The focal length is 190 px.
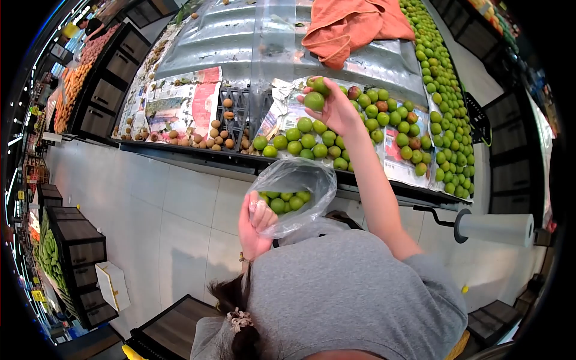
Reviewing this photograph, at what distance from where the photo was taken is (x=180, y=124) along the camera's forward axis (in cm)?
53.6

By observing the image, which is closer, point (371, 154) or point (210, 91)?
point (371, 154)

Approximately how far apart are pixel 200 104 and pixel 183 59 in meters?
0.220

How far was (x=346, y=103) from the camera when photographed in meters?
0.293

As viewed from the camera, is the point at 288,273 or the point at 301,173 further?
the point at 301,173

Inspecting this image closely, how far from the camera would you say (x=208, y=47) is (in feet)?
1.534

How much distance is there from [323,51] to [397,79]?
234mm

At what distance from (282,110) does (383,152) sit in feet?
0.978

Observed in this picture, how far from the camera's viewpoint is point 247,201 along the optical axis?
12.54 inches

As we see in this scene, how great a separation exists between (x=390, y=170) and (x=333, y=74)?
30.9 cm

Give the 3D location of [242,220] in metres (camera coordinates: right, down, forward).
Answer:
(-0.072, 0.071, 0.313)

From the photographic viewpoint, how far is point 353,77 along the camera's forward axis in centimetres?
43.9

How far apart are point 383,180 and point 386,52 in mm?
396

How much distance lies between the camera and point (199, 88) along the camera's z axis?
0.513 metres

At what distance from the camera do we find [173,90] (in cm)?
52.7

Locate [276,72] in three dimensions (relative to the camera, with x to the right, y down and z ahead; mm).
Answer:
(-21, -308, 464)

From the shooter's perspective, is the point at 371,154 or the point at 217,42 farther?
the point at 217,42

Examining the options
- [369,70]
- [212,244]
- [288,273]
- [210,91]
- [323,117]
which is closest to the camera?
[288,273]

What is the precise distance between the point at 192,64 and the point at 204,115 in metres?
0.221

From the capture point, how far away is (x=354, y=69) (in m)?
0.424

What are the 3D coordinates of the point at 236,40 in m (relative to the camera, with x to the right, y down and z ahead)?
(-0.149, -0.444, 0.449)

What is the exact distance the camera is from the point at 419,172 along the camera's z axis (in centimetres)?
41.1

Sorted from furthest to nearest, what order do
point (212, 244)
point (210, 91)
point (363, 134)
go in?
point (212, 244)
point (210, 91)
point (363, 134)
